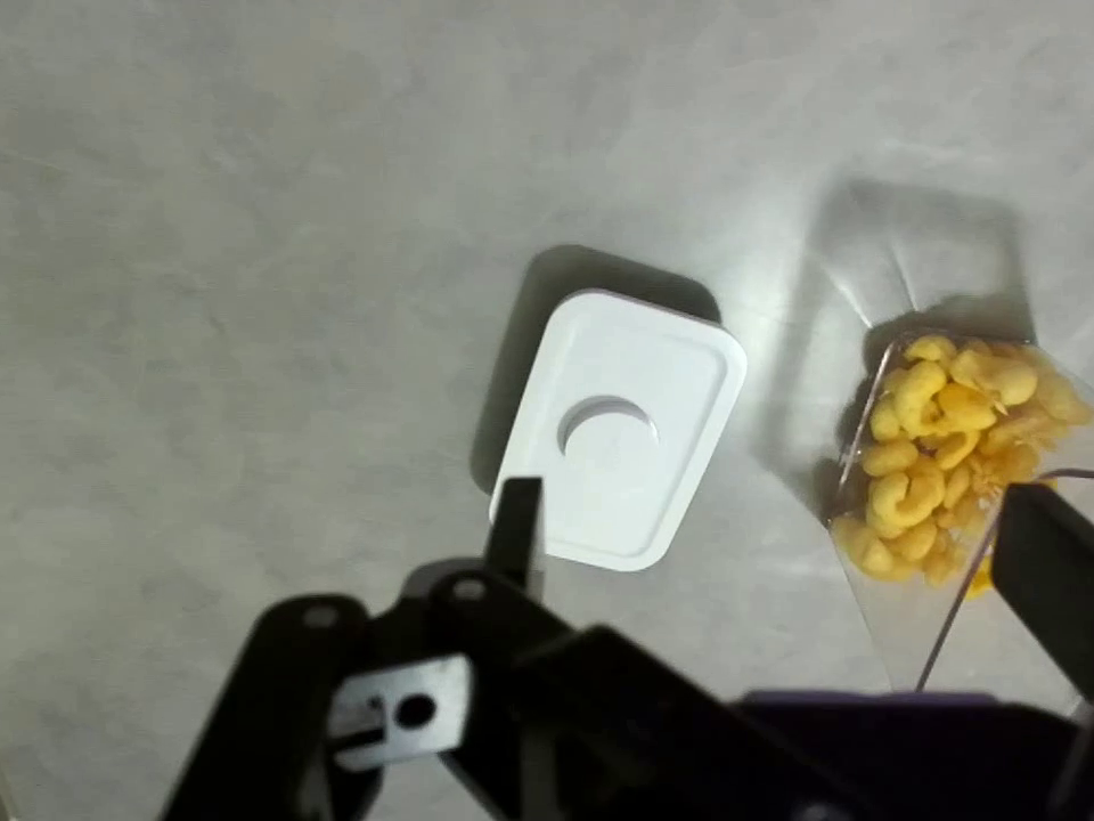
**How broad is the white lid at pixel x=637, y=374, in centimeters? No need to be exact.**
11 centimeters

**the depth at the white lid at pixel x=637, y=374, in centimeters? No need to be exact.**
43 centimeters

